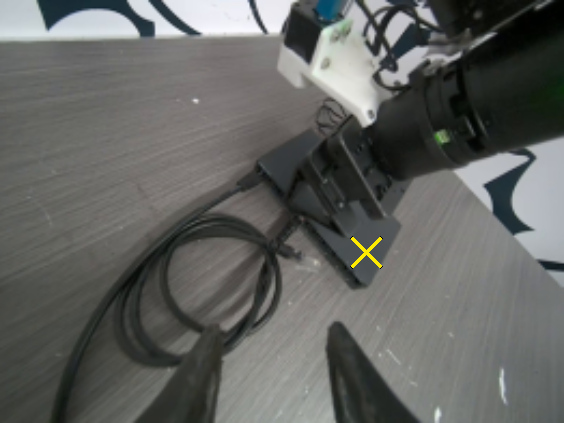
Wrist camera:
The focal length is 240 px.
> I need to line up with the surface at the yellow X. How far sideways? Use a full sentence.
Compared with the fingertips, the surface at the yellow X sits off to the side by 0.098 m to the right.
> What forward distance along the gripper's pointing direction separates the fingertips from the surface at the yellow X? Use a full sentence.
Along the tool axis, the surface at the yellow X sits beyond the tool tip by 0.132 m.
